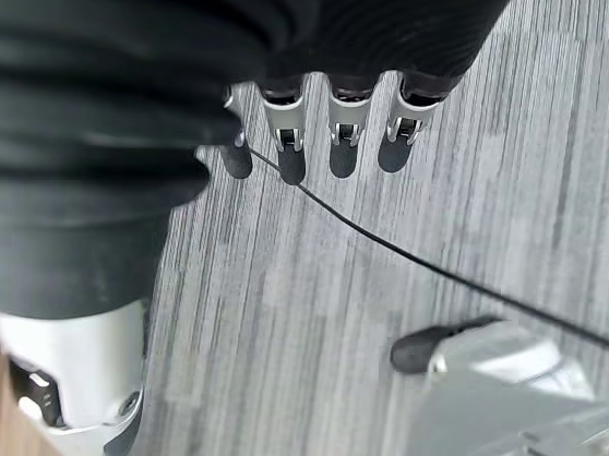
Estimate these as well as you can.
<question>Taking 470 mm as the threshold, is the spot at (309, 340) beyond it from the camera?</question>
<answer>yes</answer>
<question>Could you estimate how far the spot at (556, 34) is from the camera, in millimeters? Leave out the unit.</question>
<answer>607</answer>
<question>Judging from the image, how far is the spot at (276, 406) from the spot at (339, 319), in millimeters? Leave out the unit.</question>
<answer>195</answer>
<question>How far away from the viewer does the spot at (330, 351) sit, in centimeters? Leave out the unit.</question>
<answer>59.5</answer>
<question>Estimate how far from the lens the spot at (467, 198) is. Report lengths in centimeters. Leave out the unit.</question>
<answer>59.7</answer>
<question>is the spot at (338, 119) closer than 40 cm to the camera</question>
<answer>yes</answer>
